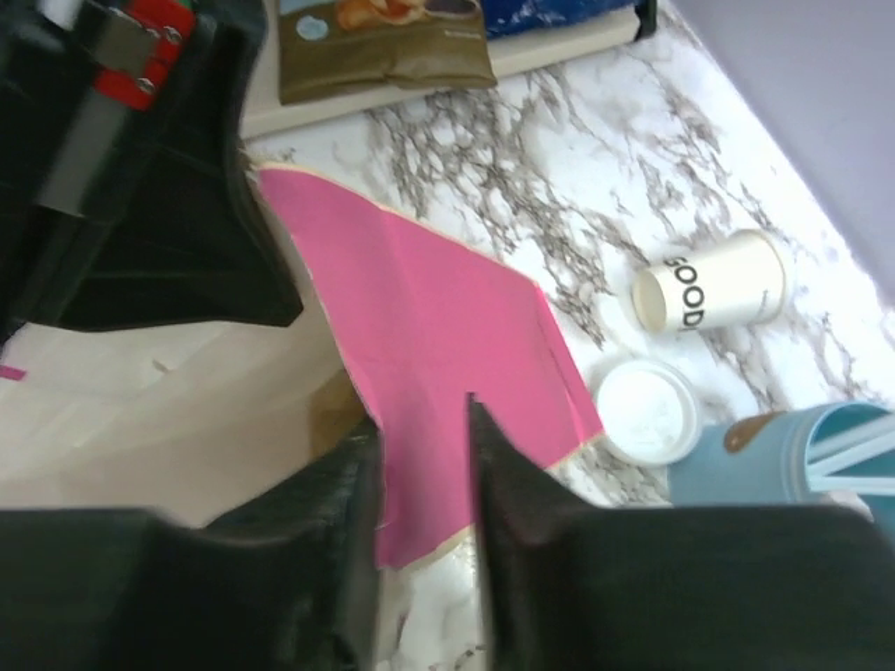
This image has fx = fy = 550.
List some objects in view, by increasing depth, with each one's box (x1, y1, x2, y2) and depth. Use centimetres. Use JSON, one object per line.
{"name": "light blue cup", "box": [668, 401, 895, 541], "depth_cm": 38.3}
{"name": "white paper cup", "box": [632, 229, 794, 333], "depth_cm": 46.9}
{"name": "white tray", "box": [242, 0, 640, 138], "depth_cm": 47.8}
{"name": "white round lid", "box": [594, 358, 702, 467], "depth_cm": 47.8}
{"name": "brown snack bag", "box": [278, 0, 495, 105], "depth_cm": 49.0}

